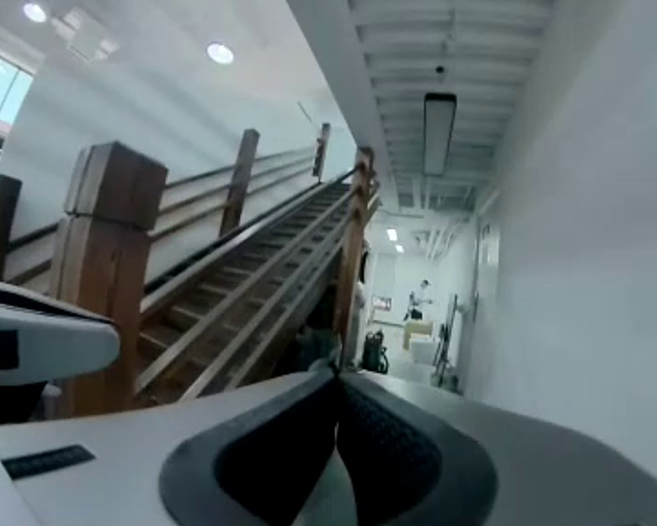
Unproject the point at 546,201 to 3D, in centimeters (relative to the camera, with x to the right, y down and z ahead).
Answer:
(124.4, -32.2, 127.6)

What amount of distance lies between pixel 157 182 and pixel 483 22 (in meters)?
1.87

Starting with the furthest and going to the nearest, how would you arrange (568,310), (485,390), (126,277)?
(485,390)
(568,310)
(126,277)

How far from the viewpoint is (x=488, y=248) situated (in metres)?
2.68

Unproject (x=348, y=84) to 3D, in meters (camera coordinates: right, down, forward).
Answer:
(0.140, -1.299, 1.746)

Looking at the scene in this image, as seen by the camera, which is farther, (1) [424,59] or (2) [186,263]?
(2) [186,263]

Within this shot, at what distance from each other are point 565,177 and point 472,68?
1.07m

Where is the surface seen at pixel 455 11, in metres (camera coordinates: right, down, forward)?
(0.727, -1.416, 1.088)

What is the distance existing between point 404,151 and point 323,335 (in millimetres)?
2246

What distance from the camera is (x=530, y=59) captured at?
1.26 metres

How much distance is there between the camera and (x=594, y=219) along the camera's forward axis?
0.82 m

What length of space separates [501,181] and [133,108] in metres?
3.23

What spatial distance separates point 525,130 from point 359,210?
1.53 metres

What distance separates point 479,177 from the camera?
2752 mm

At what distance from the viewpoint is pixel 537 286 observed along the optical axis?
135.6 centimetres

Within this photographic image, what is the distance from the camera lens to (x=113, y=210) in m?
0.46

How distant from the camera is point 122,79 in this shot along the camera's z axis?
1505 mm

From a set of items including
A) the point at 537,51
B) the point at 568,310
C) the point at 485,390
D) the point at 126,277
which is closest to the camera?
the point at 126,277

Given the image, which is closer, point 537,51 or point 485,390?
point 537,51

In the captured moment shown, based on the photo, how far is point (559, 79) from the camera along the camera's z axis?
3.220ft

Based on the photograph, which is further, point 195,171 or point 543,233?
point 195,171

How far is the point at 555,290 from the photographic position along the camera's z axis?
1126 mm

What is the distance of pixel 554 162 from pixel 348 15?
1.47m
